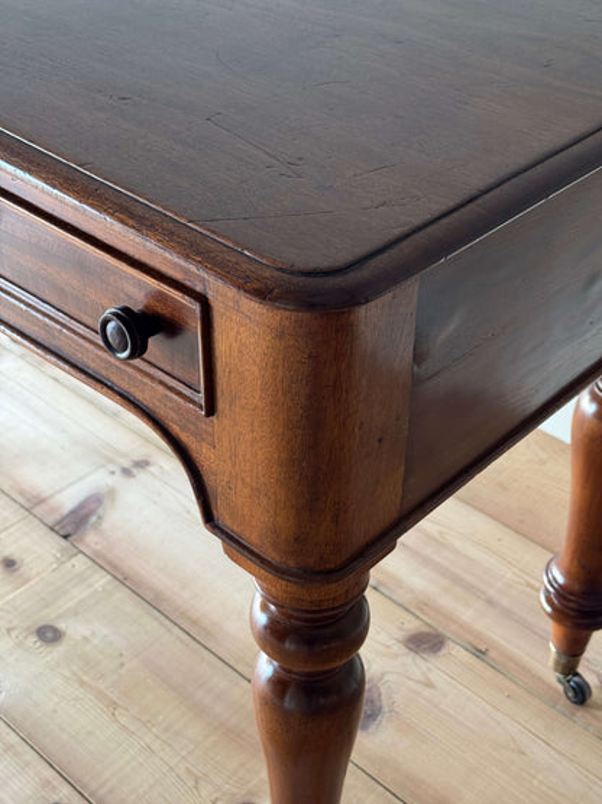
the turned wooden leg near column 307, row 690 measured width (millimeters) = 72
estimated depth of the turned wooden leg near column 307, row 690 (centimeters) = 105.3
